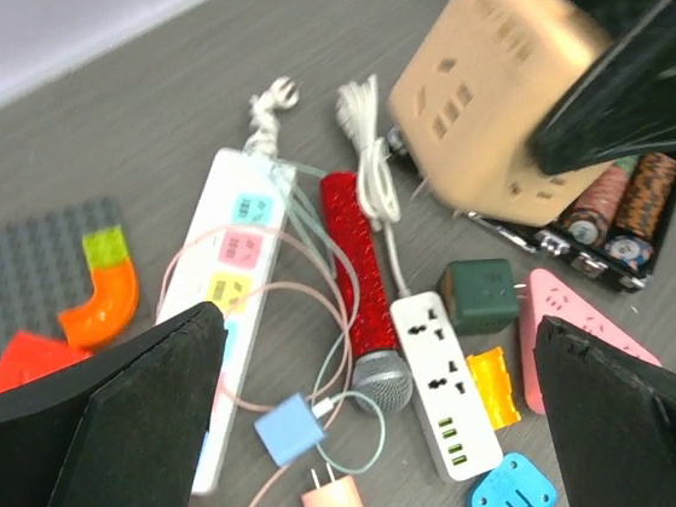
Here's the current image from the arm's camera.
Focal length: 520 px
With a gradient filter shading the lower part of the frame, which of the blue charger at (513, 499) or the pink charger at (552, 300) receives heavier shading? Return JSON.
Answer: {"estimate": "the blue charger"}
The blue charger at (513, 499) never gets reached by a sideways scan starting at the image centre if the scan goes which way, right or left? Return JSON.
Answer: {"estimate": "left"}
